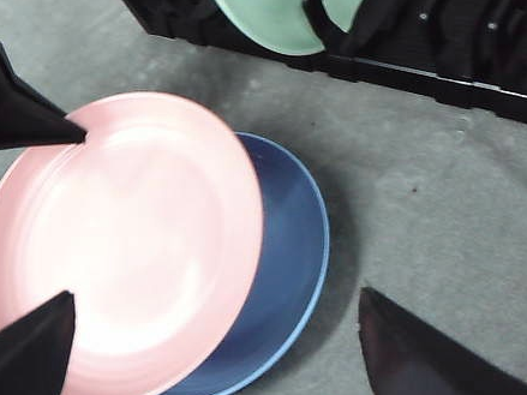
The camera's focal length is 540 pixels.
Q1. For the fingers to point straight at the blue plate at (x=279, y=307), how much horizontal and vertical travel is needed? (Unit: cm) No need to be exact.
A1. Right: 4 centimeters, down: 13 centimeters.

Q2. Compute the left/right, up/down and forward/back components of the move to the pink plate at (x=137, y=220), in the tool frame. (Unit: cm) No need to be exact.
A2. Left: 5 centimeters, down: 8 centimeters, forward: 22 centimeters.

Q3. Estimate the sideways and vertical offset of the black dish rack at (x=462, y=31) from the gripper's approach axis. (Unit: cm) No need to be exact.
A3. Right: 18 centimeters, up: 3 centimeters.

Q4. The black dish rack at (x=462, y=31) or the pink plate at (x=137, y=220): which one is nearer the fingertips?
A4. The pink plate.

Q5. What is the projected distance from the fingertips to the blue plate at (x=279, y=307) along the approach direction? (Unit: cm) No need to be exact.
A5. 19 centimeters.

